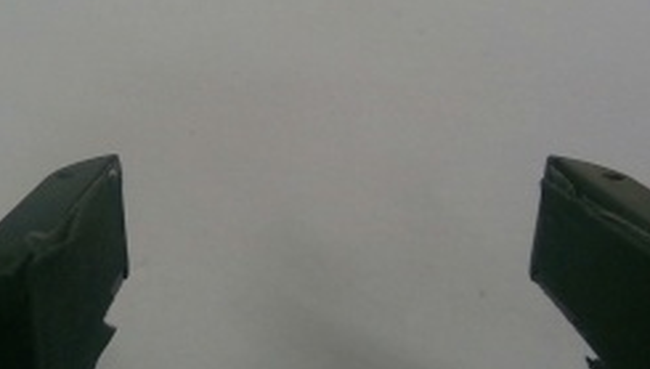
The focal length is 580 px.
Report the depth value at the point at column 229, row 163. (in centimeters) 16.0 centimeters
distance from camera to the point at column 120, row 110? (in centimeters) 16.4 centimeters
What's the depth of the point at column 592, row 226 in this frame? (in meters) 0.085 meters
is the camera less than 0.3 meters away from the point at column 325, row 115 yes
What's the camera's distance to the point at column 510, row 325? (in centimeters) 14.9 centimeters
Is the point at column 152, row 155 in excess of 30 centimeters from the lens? no
